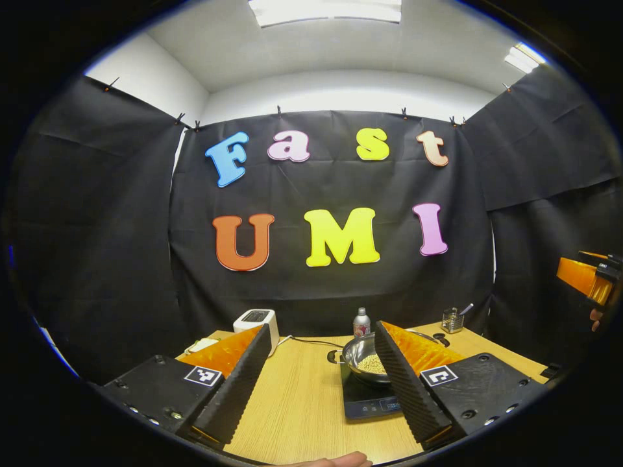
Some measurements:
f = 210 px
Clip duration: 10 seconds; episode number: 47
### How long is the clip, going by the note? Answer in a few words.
10 seconds

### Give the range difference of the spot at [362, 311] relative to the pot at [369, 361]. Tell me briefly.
Depth difference is 199 millimeters.

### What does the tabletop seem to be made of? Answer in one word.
Wood

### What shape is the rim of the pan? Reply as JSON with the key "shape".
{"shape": "round"}

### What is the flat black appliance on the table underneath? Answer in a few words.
Under the pan

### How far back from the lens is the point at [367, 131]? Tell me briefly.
I'd estimate 1013 millimeters.

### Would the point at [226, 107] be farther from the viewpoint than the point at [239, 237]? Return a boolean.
true

